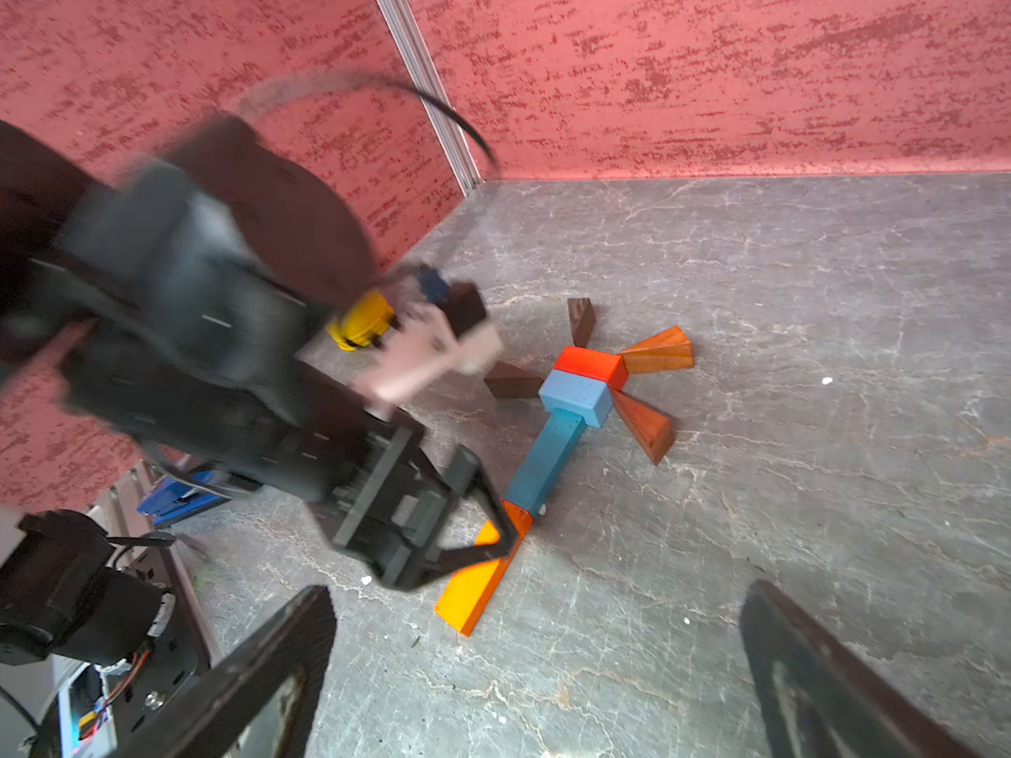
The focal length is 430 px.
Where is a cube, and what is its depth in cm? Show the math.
Pixel: (586, 384)
Edge pixels: (543, 384), (610, 409)
Size in the image = sqrt((610 - 543)**2 + (409 - 384)**2) = 72 px
True size ~ 6.5 cm
Distance = focal length * true size / size in the image = 430 * 6.5 / 72 = 38.8 cm
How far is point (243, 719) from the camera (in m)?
0.067
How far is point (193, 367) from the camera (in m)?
0.147
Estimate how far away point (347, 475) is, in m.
0.209
